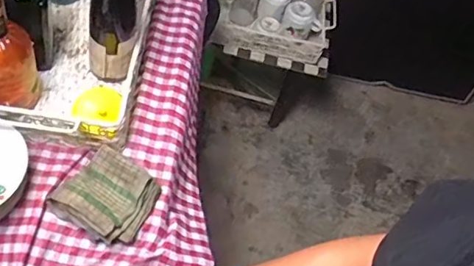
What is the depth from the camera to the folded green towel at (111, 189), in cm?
73.2
